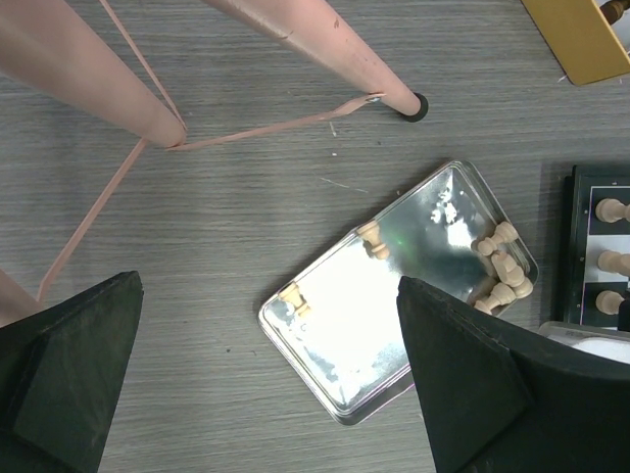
Horizontally in the image, is the dozen pale beige wooden chessmen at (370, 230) on the left or the right of the toppled pawn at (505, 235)?
=> left
Which side of the image would the shiny tray at (340, 344) move toward on its way to the toppled pawn, the left or the right?
=> right
On the screen, which way vertically is the shiny tray at (340, 344) from the toppled pawn? Up or down?
=> down
can you tell me if the shiny tray at (340, 344) is down or up from the dozen pale beige wooden chessmen in the picture?
=> down
